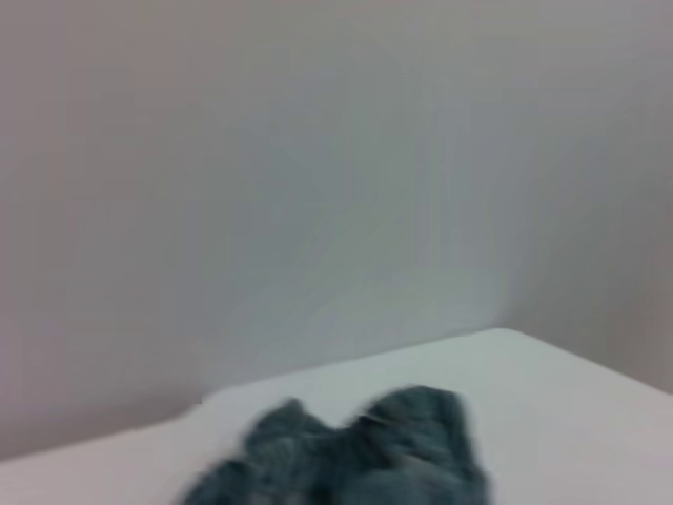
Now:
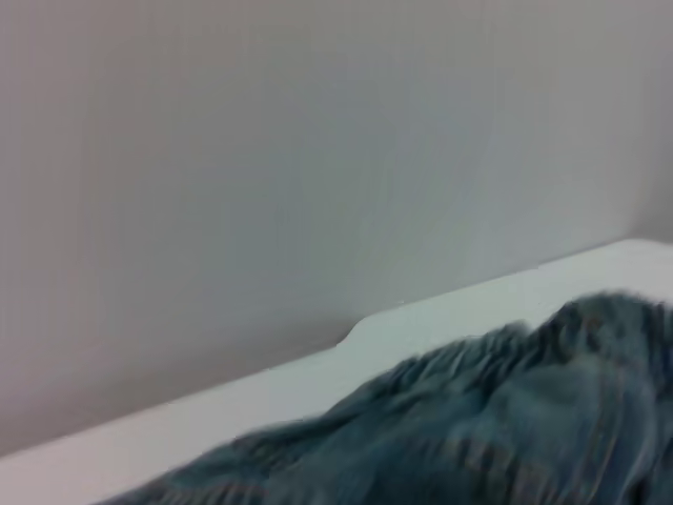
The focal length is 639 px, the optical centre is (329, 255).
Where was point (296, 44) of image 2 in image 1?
[157, 147]
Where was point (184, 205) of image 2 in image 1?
[30, 289]
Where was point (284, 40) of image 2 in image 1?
[145, 143]
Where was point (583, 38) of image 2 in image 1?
[450, 155]
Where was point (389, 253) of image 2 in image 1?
[253, 340]
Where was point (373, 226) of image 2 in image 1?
[236, 315]
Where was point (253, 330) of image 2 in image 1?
[100, 412]
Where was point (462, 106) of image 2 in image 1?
[329, 210]
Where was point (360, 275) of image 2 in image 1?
[220, 361]
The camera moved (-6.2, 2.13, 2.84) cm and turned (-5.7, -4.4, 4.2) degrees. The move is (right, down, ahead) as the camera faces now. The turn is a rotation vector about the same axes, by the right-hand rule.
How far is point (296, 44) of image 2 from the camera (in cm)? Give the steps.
Same point in image 1: (157, 147)
Lens distortion: small
Without the rotation = (157, 147) rotated by (5.7, 4.4, -4.2) degrees = (196, 94)
Shift in x = 196 - 296 = -100 px
Pixels from centre = 196 - 329 = -133 px
Depth = (focal length × move right - pixels from centre × move ahead) / shift = (639 × (-6.2) - (-133) × 2.84) / (-100) = (-3961.8 - (-377.72)) / (-100) = -3584.08 / (-100) = 35.8 cm
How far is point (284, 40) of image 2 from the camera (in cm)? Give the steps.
Same point in image 1: (145, 143)
Lens distortion: small
Without the rotation = (145, 143) rotated by (5.7, 4.4, -4.2) degrees = (184, 91)
Shift in x = 184 - 284 = -100 px
Pixels from centre = 184 - 329 = -145 px
Depth = (focal length × move right - pixels from centre × move ahead) / shift = (639 × (-6.2) - (-145) × 2.84) / (-100) = (-3961.8 - (-411.8)) / (-100) = -3550 / (-100) = 35.5 cm
